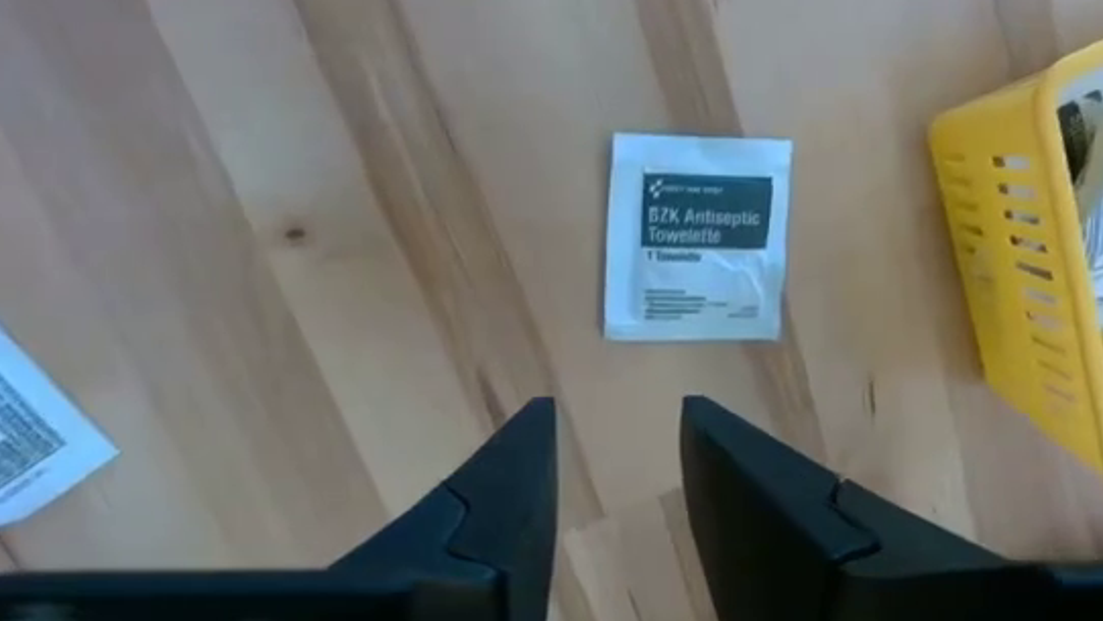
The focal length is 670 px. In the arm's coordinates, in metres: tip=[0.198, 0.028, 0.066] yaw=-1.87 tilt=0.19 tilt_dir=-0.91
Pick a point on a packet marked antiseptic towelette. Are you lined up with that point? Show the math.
Packet marked antiseptic towelette: pixel (692, 233)
Going straight down, the gripper lands at: (577, 328)
Gap right in the image ≈ 0.032 m
Gap up in the image ≈ 0.026 m
Image right, in the arm's axes = (cos(yaw), sin(yaw)) = (cos(-1.87), sin(-1.87)) = (-0.295, -0.956)
Image up, in the arm's axes = (-sin(yaw), cos(yaw)) = (0.956, -0.295)
Move = gap right × image right + gap up × image up = 0.032 × (-0.295, -0.956) + 0.026 × (0.956, -0.295) = (0.015, -0.038) m
Goal = tip + move = (0.198, 0.028) + (0.015, -0.038) = (0.213, -0.010) m
Distance to move = √(0.015² + (-0.038)²) = 0.041 m
Lined up (within 0.02 m)? 0.041 ≥ 0.02, so no
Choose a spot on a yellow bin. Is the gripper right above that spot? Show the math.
Yellow bin: pixel (1063, 263)
Going straight down, the gripper lands at: (577, 328)
Gap right in the image ≈ 0.105 m
Gap up in the image ≈ 0.022 m
Image right, in the arm's axes = (cos(yaw), sin(yaw)) = (cos(-1.87), sin(-1.87)) = (-0.295, -0.956)
Image up, in the arm's axes = (-sin(yaw), cos(yaw)) = (0.956, -0.295)
Move = gap right × image right + gap up × image up = 0.105 × (-0.295, -0.956) + 0.022 × (0.956, -0.295) = (-0.010, -0.107) m
Goal = tip + move = (0.198, 0.028) + (-0.010, -0.107) = (0.188, -0.079) m
Distance to move = √((-0.010)² + (-0.107)²) = 0.107 m
Lined up (within 0.02 m)? 0.107 ≥ 0.02, so no
